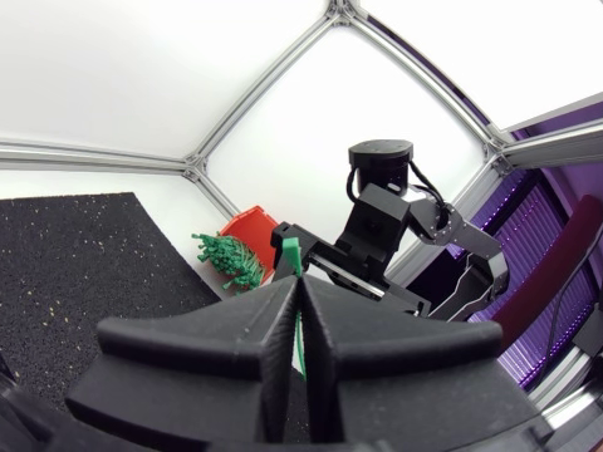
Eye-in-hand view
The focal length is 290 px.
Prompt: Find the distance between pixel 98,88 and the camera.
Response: 39.2 cm.

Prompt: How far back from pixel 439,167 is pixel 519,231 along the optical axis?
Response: I'd say 141.3 cm.

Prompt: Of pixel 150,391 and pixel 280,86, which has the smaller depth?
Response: Pixel 150,391.

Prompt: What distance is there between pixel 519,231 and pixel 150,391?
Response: The distance is about 306.7 cm.

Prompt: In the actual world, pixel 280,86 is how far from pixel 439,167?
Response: They're about 56.7 cm apart.

